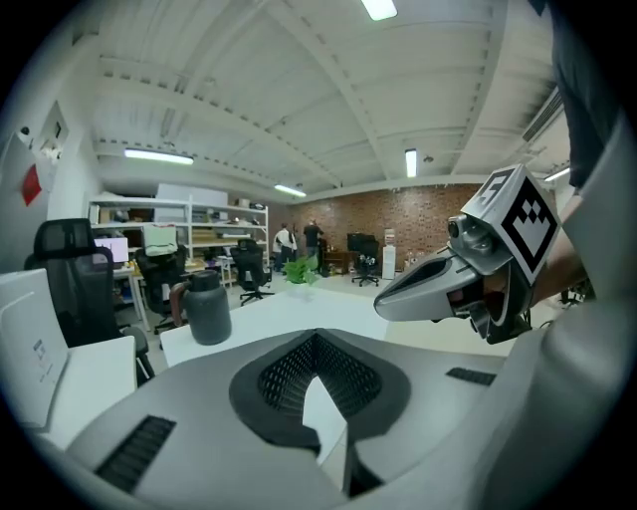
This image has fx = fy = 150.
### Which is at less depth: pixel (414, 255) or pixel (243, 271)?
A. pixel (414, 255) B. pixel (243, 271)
B

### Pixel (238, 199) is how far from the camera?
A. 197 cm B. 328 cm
B

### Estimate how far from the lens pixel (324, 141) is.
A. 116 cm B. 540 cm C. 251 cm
C

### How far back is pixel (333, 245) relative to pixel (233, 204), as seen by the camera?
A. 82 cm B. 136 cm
B

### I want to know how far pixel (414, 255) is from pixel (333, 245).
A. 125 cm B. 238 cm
B

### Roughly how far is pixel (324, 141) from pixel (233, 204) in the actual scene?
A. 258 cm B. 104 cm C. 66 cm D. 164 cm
A

